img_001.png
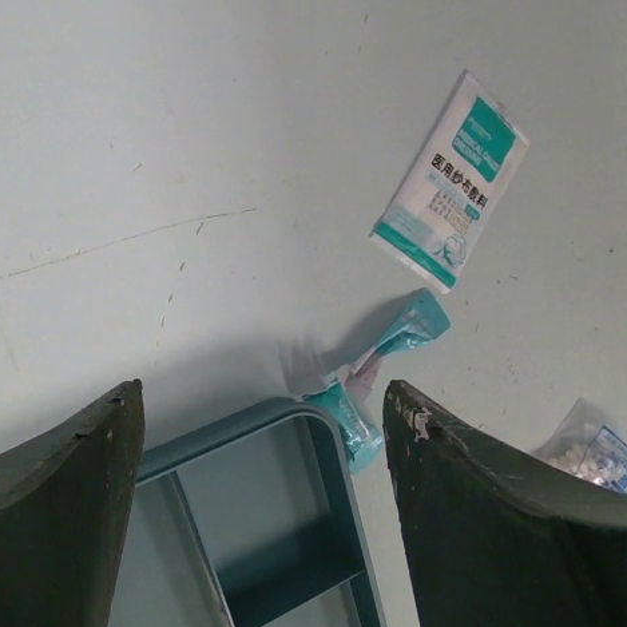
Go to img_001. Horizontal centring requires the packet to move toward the left.
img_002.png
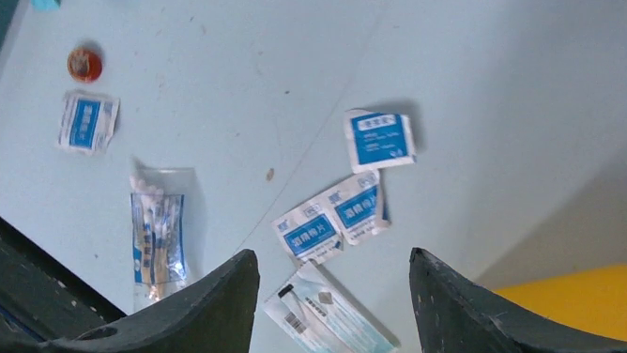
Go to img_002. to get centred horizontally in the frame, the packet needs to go right.
